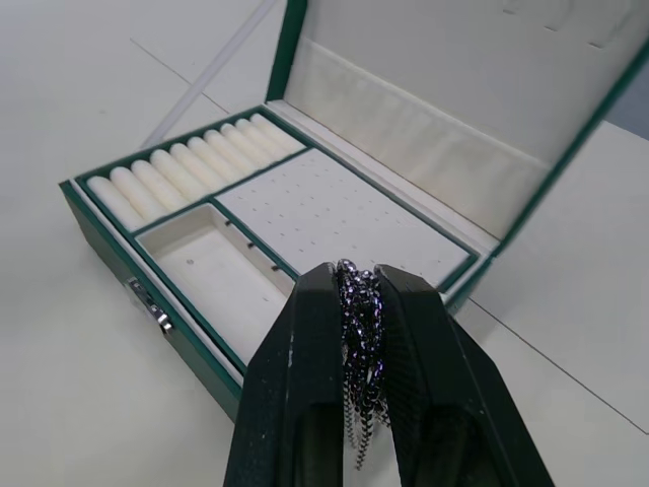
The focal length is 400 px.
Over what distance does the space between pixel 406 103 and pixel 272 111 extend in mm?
111

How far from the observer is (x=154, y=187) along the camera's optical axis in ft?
0.808

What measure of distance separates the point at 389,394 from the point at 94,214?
222 mm

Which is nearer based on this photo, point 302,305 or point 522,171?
point 302,305

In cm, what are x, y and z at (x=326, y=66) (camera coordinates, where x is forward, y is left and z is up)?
(30.2, -0.1, 13.5)

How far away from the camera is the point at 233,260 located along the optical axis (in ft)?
0.768

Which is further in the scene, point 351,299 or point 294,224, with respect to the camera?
point 294,224

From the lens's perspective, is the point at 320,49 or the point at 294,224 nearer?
the point at 294,224

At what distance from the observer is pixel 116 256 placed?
8.87 inches

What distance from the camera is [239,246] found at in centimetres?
23.7

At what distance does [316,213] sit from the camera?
9.63 inches

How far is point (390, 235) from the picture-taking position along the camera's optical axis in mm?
239

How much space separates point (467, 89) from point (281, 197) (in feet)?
0.436

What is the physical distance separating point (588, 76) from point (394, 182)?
0.125 meters

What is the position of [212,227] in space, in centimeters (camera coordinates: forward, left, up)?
(24.8, 7.0, 0.9)

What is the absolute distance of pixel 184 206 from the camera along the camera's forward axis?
24.0cm

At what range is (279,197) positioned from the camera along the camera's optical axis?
9.86 inches
